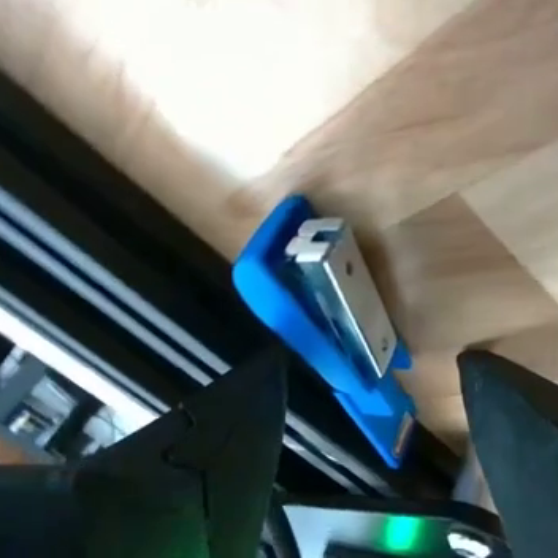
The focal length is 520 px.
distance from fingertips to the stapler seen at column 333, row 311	0.9 in
